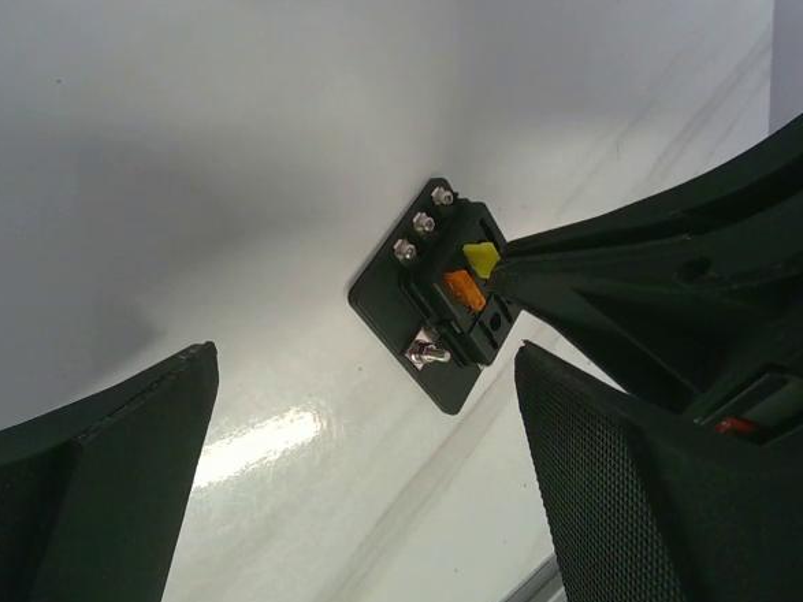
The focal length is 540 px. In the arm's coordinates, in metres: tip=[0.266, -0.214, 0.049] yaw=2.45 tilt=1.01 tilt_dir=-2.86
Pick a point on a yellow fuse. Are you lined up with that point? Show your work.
Yellow fuse: pixel (482, 256)
Going straight down, the gripper lands at: (262, 328)
Error right in the picture ≈ 0.084 m
Error up in the picture ≈ 0.022 m
Picture right, in the arm's axes = (cos(yaw), sin(yaw)) = (cos(2.45), sin(2.45)) = (-0.770, 0.638)
Picture up, in the arm's axes = (-sin(yaw), cos(yaw)) = (-0.638, -0.770)
Move = error right × picture right + error up × picture up = 0.084 × (-0.770, 0.638) + 0.022 × (-0.638, -0.770) = (-0.079, 0.037) m
Target = tip + move = (0.266, -0.214) + (-0.079, 0.037) = (0.187, -0.177) m
Length of the move = √((-0.079)² + 0.037²) = 0.087 m
Lined up (within 0.02 m)? 0.087 ≥ 0.02, so no
